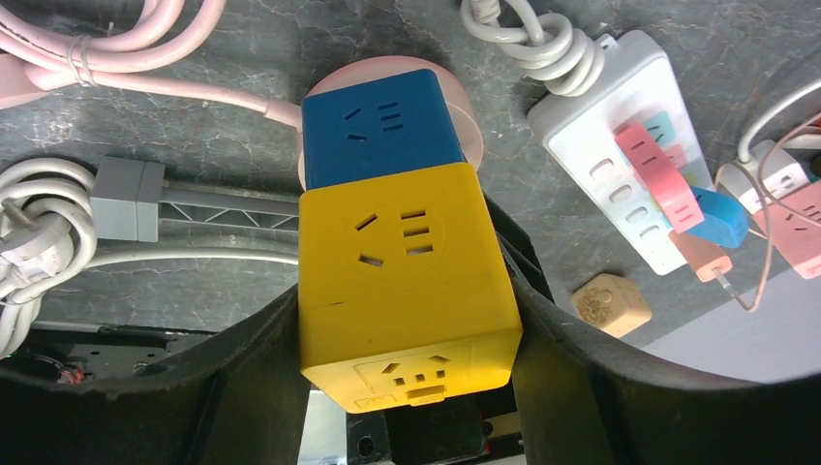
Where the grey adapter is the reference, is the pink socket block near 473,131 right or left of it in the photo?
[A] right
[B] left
[A] right
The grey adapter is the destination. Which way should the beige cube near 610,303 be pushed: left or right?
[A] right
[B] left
[B] left
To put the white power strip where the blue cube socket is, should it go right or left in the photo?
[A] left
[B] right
[A] left
